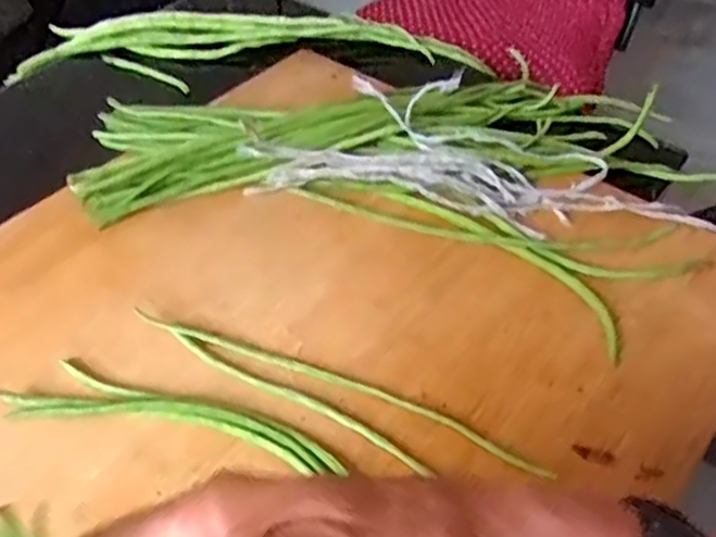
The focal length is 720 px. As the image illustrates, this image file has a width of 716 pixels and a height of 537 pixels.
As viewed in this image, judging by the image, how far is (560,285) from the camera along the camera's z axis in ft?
1.717

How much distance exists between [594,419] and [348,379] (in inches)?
6.05

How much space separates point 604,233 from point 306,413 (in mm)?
271

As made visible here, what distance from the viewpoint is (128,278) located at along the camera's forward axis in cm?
52.0

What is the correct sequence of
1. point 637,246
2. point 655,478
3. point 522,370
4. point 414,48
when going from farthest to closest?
1. point 414,48
2. point 637,246
3. point 522,370
4. point 655,478

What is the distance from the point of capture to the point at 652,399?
46.2cm

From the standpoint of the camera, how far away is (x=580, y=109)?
684 mm

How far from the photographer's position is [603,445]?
0.437 meters

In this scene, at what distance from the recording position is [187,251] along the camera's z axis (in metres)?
0.540

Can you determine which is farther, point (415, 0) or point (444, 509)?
point (415, 0)

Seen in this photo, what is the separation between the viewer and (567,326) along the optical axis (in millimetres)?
497

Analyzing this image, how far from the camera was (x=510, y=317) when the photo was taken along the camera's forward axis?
1.639ft

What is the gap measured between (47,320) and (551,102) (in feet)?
1.544

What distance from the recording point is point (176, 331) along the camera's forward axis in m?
0.484

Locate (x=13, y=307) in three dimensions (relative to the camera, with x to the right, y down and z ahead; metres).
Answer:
(-0.241, 0.027, 0.499)

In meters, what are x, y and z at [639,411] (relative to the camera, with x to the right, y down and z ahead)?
(0.174, 0.089, 0.454)

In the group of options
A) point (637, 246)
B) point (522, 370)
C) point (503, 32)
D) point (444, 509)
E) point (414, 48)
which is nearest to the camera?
point (444, 509)

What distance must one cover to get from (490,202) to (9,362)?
0.363 metres

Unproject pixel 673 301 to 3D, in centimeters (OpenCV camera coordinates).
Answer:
(21.8, 2.3, 50.9)

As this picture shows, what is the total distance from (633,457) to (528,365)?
0.270 ft

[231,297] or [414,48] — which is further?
[414,48]

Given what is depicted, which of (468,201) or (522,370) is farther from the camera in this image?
(468,201)
